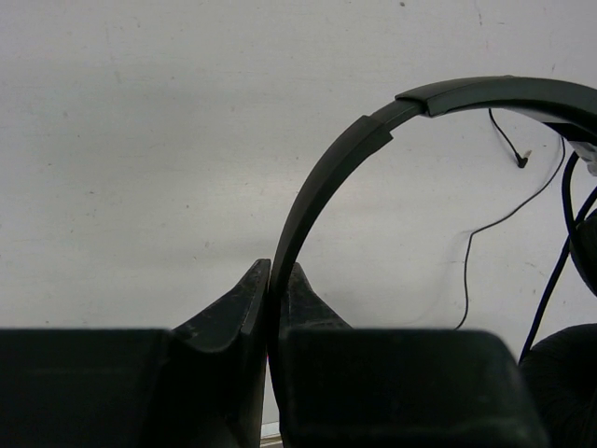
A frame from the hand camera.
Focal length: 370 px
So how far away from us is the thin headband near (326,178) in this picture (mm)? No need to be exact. It's roughly 97 millimeters from the lens.
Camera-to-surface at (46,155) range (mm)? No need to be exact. About 361 millimeters.
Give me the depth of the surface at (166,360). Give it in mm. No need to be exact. Around 38 millimeters.
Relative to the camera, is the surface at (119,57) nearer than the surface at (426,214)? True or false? true
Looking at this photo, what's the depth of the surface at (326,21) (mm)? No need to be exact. Somewhere near 428 millimeters.
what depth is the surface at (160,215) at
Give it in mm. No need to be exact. That's 384 millimeters.
